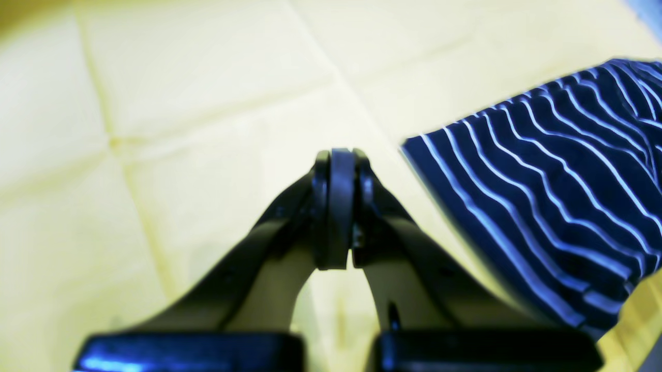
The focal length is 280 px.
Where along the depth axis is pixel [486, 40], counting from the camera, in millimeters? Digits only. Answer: 365
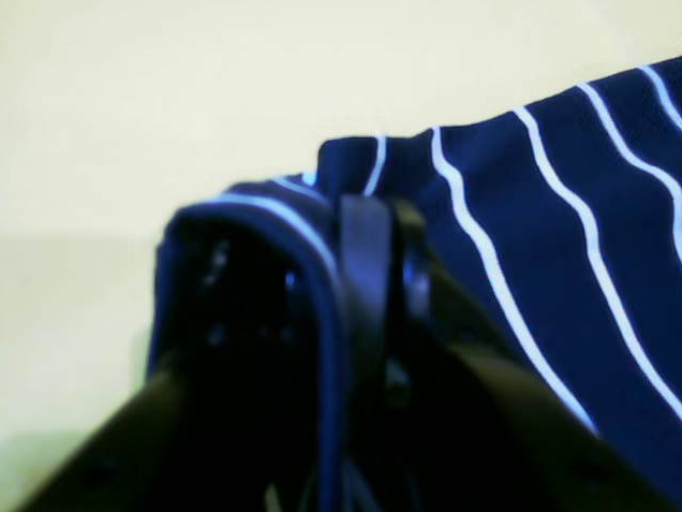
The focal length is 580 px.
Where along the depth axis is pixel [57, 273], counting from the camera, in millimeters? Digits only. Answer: 140
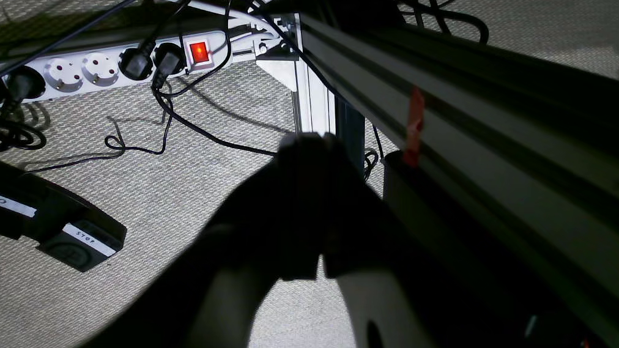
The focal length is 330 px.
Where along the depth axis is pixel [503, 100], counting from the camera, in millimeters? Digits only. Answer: 155
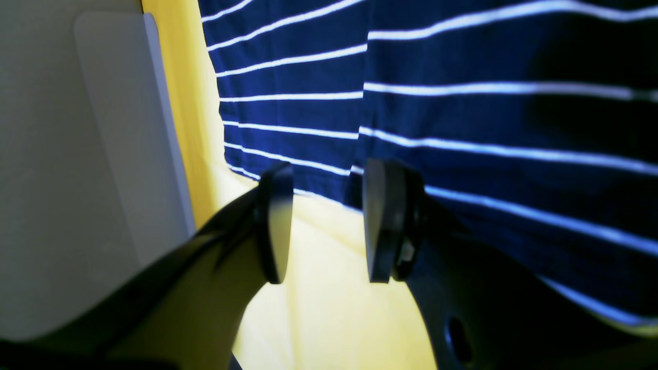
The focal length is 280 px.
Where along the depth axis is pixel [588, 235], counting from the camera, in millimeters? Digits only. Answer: 109
